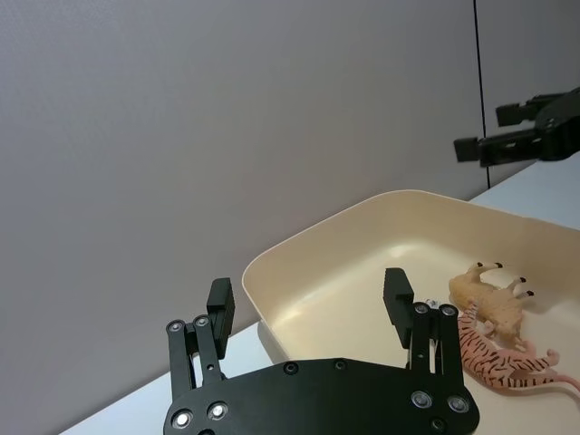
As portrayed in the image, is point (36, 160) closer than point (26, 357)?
Yes

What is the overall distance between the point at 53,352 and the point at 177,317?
11.6 cm

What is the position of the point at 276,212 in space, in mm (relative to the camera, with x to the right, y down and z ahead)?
(-14, -8, 409)

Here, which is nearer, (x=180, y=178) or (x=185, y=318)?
(x=180, y=178)

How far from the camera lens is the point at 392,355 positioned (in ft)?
1.067

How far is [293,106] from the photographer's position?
38.3cm

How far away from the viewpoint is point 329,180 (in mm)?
431

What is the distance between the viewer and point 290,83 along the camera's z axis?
375 millimetres

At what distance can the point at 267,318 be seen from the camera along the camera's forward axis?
386mm

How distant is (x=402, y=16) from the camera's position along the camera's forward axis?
0.417m

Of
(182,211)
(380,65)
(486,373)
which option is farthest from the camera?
(380,65)

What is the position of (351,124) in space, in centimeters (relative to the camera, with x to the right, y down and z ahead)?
(7.4, -11.2, 42.4)

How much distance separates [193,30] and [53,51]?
0.375 feet

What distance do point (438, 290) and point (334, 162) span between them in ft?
0.606

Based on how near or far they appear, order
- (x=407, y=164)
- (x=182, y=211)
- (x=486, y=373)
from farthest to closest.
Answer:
(x=407, y=164)
(x=182, y=211)
(x=486, y=373)

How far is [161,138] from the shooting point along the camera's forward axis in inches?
13.02

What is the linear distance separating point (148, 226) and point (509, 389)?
1.121 feet

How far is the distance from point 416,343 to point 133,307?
0.306 meters

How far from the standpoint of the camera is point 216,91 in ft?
1.123

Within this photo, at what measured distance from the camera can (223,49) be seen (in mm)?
335

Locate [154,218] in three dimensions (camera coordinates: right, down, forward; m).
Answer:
(-0.132, 0.000, 0.348)

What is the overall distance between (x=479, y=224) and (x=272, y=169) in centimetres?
22.6

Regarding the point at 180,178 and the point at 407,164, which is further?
the point at 407,164
